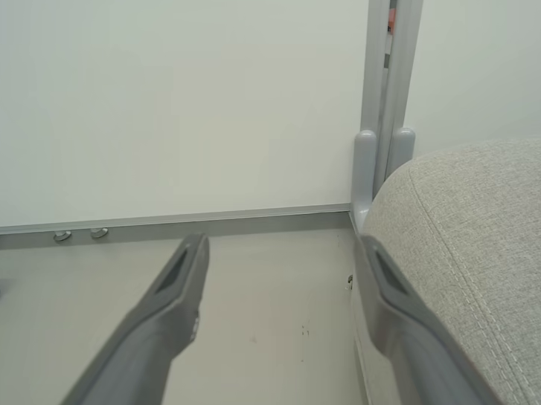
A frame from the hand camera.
- camera-to-surface at [471, 245] distance (cm): 25.3
- more remote of the surface at [293, 256] and the surface at [231, 331]: surface at [293, 256]
- the surface at [207, 140] range from camera (cm): 63.7
- distance from camera to the surface at [46, 103] (cm): 59.4
